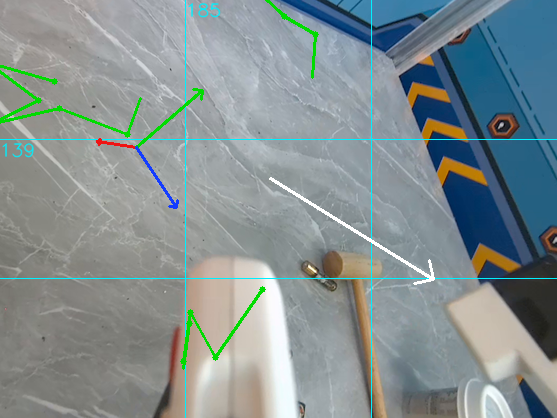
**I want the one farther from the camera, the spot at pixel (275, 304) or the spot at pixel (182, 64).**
the spot at pixel (182, 64)

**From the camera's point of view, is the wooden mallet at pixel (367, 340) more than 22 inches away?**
no

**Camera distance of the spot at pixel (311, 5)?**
23.9 inches

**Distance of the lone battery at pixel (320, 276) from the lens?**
14.9 inches

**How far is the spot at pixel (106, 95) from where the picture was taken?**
11.0 inches

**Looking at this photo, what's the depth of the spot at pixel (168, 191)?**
11.6 inches

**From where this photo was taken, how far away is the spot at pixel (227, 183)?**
13.5 inches

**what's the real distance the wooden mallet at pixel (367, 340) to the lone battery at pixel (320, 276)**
3.1 inches

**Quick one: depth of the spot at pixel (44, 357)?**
7.9 inches

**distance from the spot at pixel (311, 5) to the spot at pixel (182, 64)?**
13.9 inches

